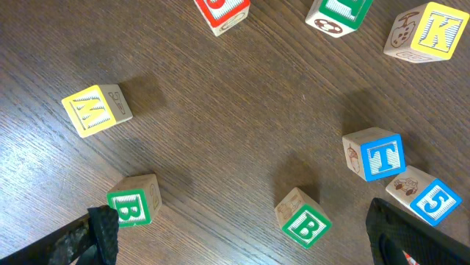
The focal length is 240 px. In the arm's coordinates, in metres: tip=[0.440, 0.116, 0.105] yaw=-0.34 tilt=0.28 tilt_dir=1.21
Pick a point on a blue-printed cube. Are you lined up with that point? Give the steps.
Blue-printed cube: pixel (372, 146)
Spot straight below the gripper: (233, 148)
Error right in the image: about 0.101 m
Error up in the image: about 0.010 m
Image right, in the arm's axes = (cos(yaw), sin(yaw)) = (cos(-0.34), sin(-0.34)) = (0.943, -0.333)
Image up, in the arm's axes = (-sin(yaw), cos(yaw)) = (0.333, 0.943)
Move = error right * image right + error up * image up = 0.101 * (0.943, -0.333) + 0.010 * (0.333, 0.943) = (0.099, -0.024) m
New position = tip + move = (0.440, 0.116) + (0.099, -0.024) = (0.539, 0.092) m
Distance to move = sqrt(0.099^2 + (-0.024)^2) = 0.102 m
Lined up (within 0.02 m)? 0.102 >= 0.02, so no
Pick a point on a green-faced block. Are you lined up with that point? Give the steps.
Green-faced block: pixel (134, 198)
Spot straight below the gripper: (233, 148)
Error right in the image: about -0.076 m
Error up in the image: about -0.031 m
Image right, in the arm's axes = (cos(yaw), sin(yaw)) = (cos(-0.34), sin(-0.34)) = (0.943, -0.333)
Image up, in the arm's axes = (-sin(yaw), cos(yaw)) = (0.333, 0.943)
Move = error right * image right + error up * image up = -0.076 * (0.943, -0.333) + (-0.031) * (0.333, 0.943) = (-0.082, -0.004) m
New position = tip + move = (0.440, 0.116) + (-0.082, -0.004) = (0.358, 0.112) m
Distance to move = sqrt((-0.082)^2 + (-0.004)^2) = 0.082 m
Lined up (within 0.02 m)? 0.082 >= 0.02, so no
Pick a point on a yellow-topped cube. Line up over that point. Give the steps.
Yellow-topped cube: pixel (97, 107)
Spot straight below the gripper: (233, 148)
Error right in the image: about -0.098 m
Error up in the image: about 0.037 m
Image right, in the arm's axes = (cos(yaw), sin(yaw)) = (cos(-0.34), sin(-0.34)) = (0.943, -0.333)
Image up, in the arm's axes = (-sin(yaw), cos(yaw)) = (0.333, 0.943)
Move = error right * image right + error up * image up = -0.098 * (0.943, -0.333) + 0.037 * (0.333, 0.943) = (-0.080, 0.068) m
New position = tip + move = (0.440, 0.116) + (-0.080, 0.068) = (0.360, 0.184) m
Distance to move = sqrt((-0.080)^2 + 0.068^2) = 0.105 m
Lined up to begin with (within 0.02 m)? 0.105 >= 0.02, so no
